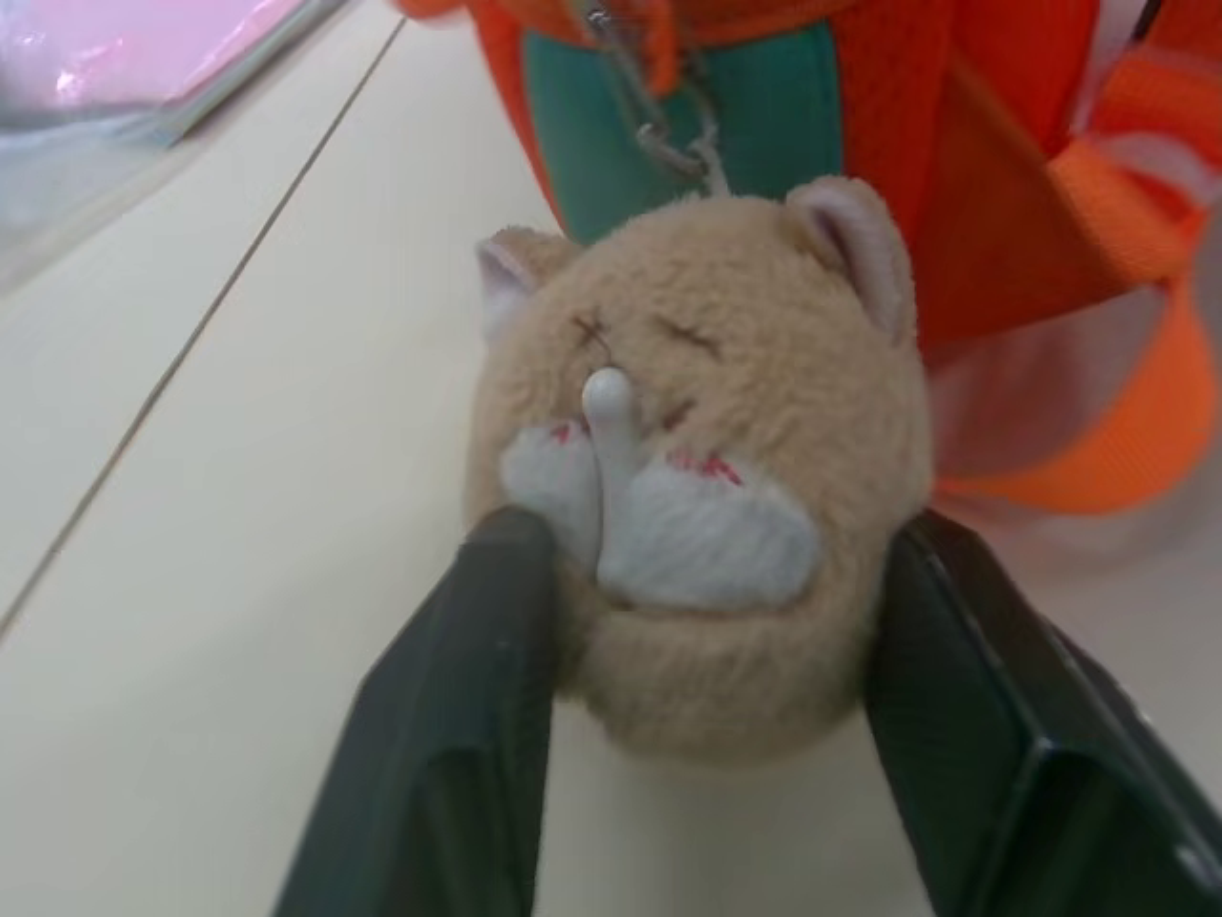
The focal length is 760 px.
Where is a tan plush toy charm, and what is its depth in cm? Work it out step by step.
Location: (701, 396)
Edge pixels: (666, 208), (736, 763)
Span in the image = sqrt((736 - 666)**2 + (763 - 208)**2) = 559 px
Real span ~ 6.5 cm
Depth = focal length * real span / span in the image = 760 * 6.5 / 559 = 8.8 cm
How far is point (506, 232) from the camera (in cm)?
11.4
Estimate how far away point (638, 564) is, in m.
0.080
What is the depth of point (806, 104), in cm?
9.8
